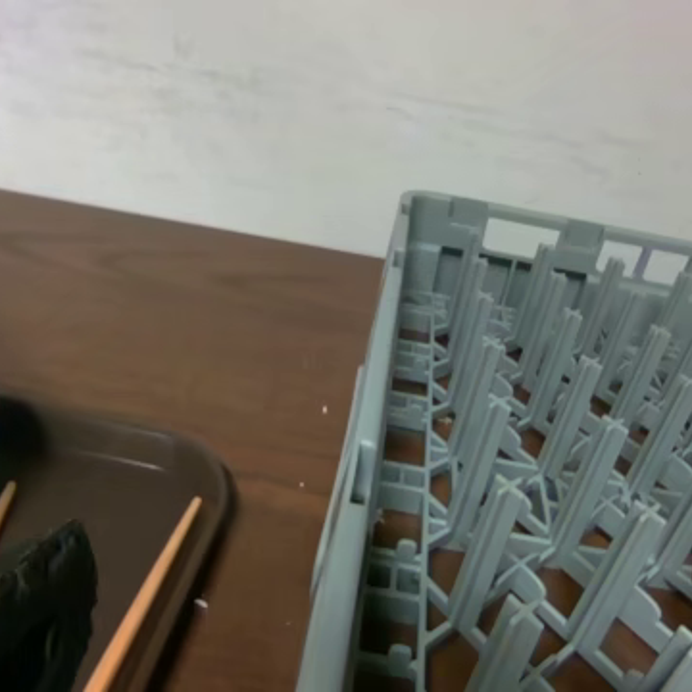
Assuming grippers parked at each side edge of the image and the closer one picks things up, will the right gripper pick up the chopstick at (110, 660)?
No
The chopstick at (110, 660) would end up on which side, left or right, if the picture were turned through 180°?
Right
